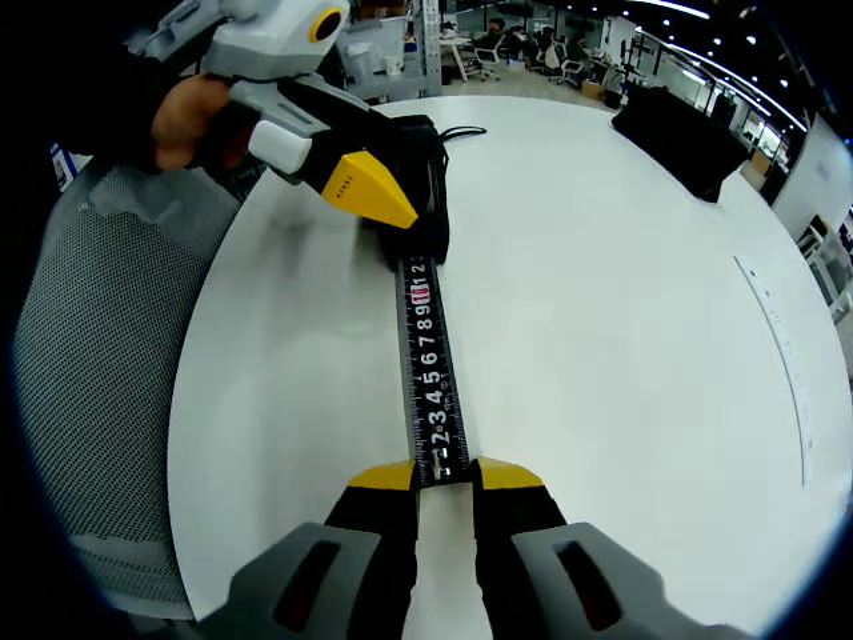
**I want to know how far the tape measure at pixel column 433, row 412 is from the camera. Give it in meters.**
approximately 0.123 meters

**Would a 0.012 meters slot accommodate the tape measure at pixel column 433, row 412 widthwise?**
no

